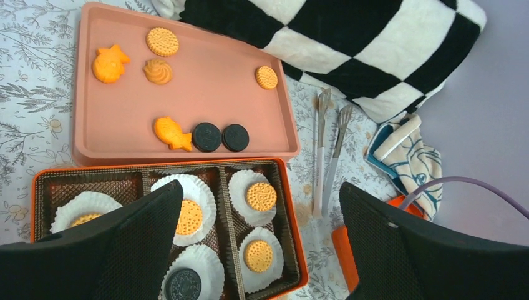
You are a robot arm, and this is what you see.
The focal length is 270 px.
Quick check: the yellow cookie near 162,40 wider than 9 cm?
no
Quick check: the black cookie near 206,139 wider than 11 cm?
no
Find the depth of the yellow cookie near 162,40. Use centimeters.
42 cm
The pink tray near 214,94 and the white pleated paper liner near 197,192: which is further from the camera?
the pink tray
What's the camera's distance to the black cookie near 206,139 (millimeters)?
407 mm
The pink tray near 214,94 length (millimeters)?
342 mm
